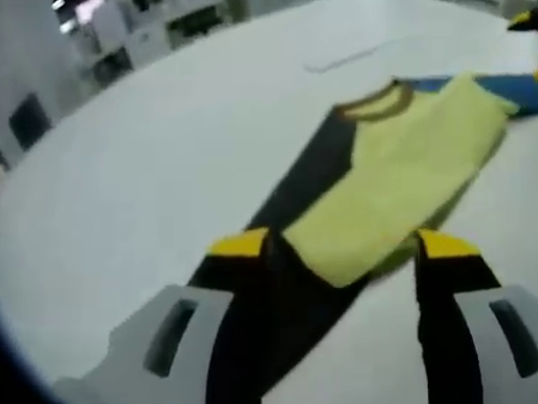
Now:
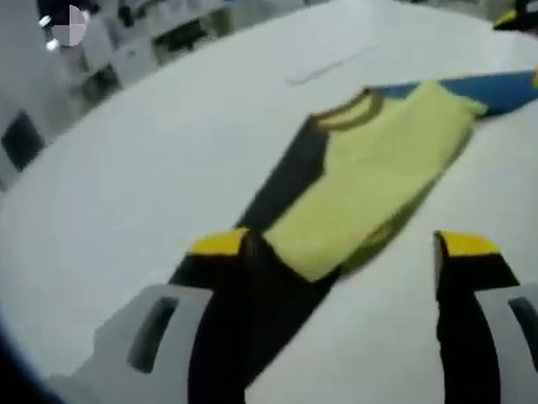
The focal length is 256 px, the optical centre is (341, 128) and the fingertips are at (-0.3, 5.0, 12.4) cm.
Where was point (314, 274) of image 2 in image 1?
[341, 280]
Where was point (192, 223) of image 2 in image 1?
[205, 215]
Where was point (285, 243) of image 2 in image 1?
[309, 244]
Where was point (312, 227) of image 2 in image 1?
[338, 226]
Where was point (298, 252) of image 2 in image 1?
[324, 254]
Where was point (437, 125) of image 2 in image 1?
[472, 122]
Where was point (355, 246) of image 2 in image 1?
[389, 250]
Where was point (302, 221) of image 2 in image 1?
[328, 219]
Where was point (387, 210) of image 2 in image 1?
[423, 211]
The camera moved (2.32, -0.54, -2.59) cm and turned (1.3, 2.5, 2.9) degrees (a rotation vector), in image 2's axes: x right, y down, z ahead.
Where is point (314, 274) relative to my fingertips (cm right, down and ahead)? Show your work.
Same point in image 1: (341, 280)
Lens distortion: too large to triangulate
Depth by eye: about 20.2 cm
Right of the camera: about -2.4 cm
Down from the camera: about 13.2 cm
Offset = (right, down, depth) - fingertips = (-2.4, 13.2, 20.2) - (-0.3, 5.0, 12.4) = (-2.1, 8.2, 7.8) cm
Would closing now pinch that exact spot? no
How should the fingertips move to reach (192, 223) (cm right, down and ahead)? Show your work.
Same point in image 1: (205, 215)
Lens distortion: too large to triangulate
Depth by eye: about 27.0 cm
Right of the camera: about -19.0 cm
Down from the camera: about 12.2 cm
Offset = (right, down, depth) - fingertips = (-19.0, 12.2, 27.0) - (-0.3, 5.0, 12.4) = (-18.7, 7.2, 14.6) cm
Would closing now pinch that exact spot? no
